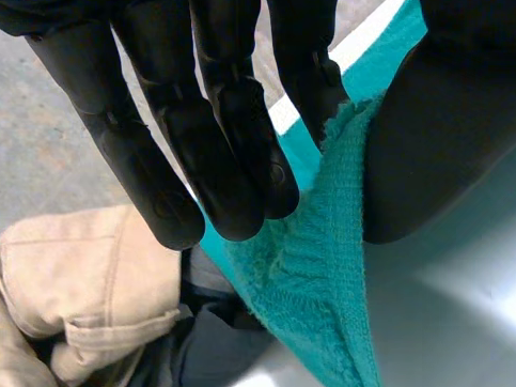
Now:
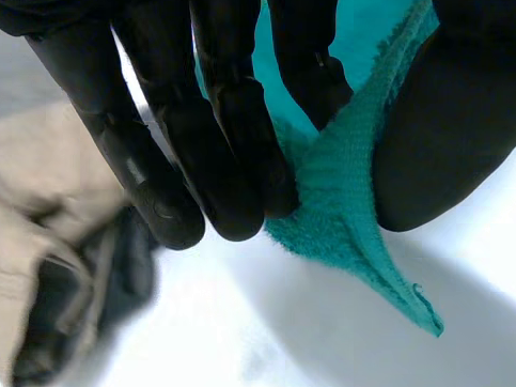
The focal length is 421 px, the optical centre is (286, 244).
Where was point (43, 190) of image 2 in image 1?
[47, 309]
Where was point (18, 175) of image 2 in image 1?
[28, 284]
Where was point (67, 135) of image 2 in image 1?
[105, 241]
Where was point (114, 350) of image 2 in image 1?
out of view
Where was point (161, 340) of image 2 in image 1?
out of view
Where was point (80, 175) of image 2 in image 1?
[96, 293]
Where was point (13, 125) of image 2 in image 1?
[49, 224]
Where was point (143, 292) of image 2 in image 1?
out of view
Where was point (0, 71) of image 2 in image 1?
[104, 180]
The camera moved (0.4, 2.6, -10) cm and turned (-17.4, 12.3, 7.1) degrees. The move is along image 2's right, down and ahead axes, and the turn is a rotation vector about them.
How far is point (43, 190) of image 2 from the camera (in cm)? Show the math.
Match in image 1: (47, 309)
Lens distortion: small
Without the rotation = (47, 309) rotated by (17.4, -12.3, -7.1) degrees = (-83, 220)
Parallax in x = -83 - 43 = -126 px
Pixels from centre = -83 - 286 = -369 px
Depth = (focal length * move right - pixels from centre * move ahead) / parallax = (421 * 0.4 - (-369) * (-10)) / (-126) = (168.4 - 3690) / (-126) = -3521.6 / (-126) = 27.9 cm
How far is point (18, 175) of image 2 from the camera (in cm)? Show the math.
Match in image 1: (28, 284)
Lens distortion: small
Without the rotation = (28, 284) rotated by (17.4, -12.3, -7.1) degrees = (-120, 195)
Parallax in x = -120 - 18 = -138 px
Pixels from centre = -120 - 286 = -406 px
Depth = (focal length * move right - pixels from centre * move ahead) / parallax = (421 * 0.4 - (-406) * (-10)) / (-138) = (168.4 - 4060) / (-138) = -3891.6 / (-138) = 28.2 cm
